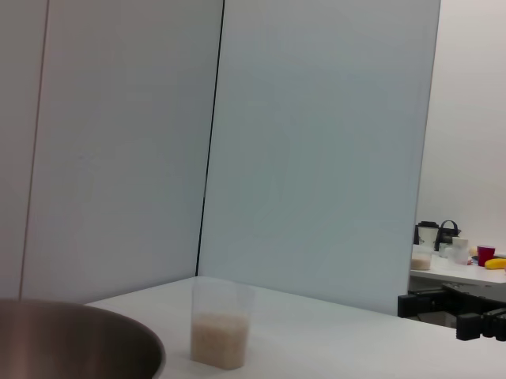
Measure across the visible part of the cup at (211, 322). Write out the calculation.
Real span ≈ 6.1 cm
Opposite edges: (191, 319), (249, 328)
Apparent span = sqrt((249 - 191)^2 + (328 - 319)^2) = 59 px
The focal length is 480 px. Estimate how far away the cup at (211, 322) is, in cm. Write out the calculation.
Depth = focal length * real span / apparent span = 480 * 6.1 / 59 = 49.6 cm
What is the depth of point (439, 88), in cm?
226.9
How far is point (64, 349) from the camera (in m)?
0.39
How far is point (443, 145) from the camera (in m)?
2.25
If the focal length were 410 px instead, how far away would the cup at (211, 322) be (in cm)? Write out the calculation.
Depth = focal length * real span / apparent span = 410 * 6.1 / 59 = 42.4 cm
